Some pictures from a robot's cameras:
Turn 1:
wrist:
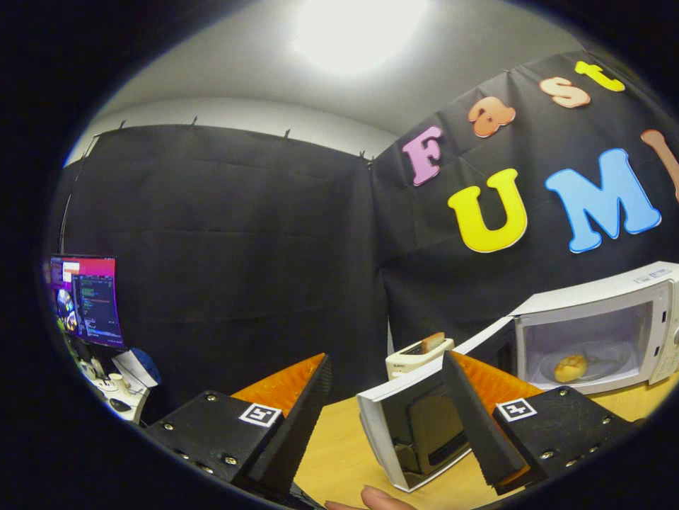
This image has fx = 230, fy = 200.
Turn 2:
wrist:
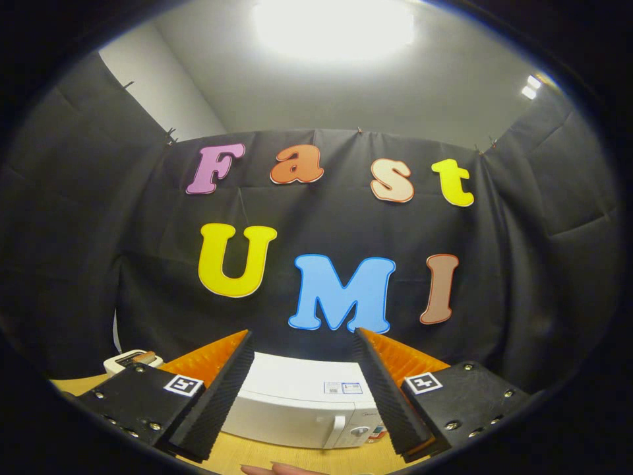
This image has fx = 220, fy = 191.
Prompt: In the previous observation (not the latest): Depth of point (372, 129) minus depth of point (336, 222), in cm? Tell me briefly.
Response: Point (372, 129) sits 85.5 centimeters further back.

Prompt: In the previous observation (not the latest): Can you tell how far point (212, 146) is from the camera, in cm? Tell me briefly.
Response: Its depth is about 92.8 centimeters.

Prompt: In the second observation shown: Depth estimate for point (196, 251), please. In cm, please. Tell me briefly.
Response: That's 73.8 centimeters.

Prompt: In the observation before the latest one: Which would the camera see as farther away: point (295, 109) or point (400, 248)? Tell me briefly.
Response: Point (295, 109) is deeper.

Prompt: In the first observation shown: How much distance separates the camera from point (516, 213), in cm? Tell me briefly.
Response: It's roughly 57.9 centimeters from the lens.

